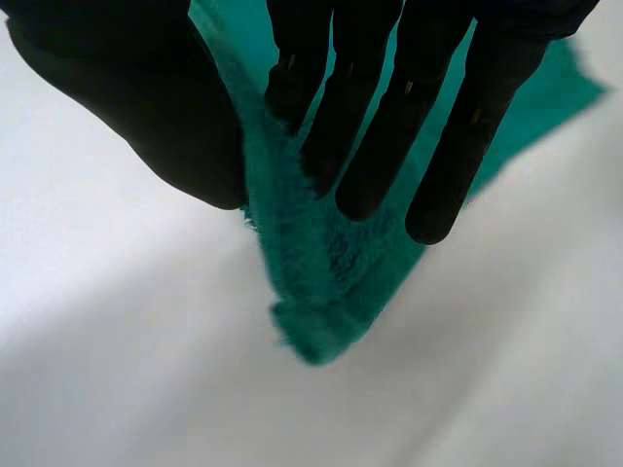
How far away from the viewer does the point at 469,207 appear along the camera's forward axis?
0.260 metres

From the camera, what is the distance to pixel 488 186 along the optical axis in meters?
0.269
